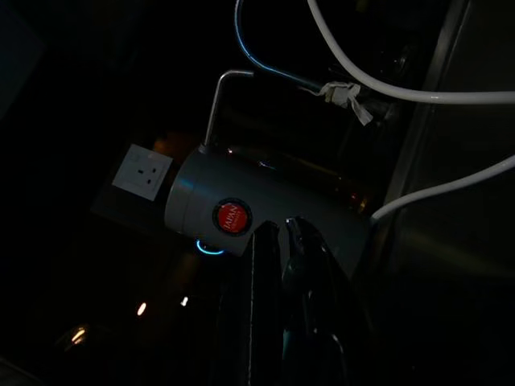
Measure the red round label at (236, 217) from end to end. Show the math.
Real size ≈ 3.7 cm
Edge pixels: (217, 217), (248, 217)
Apparent size = 248 − 217 = 31 px
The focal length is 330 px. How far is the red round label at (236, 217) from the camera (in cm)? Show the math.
Depth = focal length × real size ÷ apparent size = 330 × 3.7 ÷ 31 = 39.4 cm
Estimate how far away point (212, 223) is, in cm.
39.2
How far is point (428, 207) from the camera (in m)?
0.399
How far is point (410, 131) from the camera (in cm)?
45.2
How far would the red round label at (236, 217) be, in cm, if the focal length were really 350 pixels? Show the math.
Depth = focal length × real size ÷ apparent size = 350 × 3.7 ÷ 31 = 41.8 cm
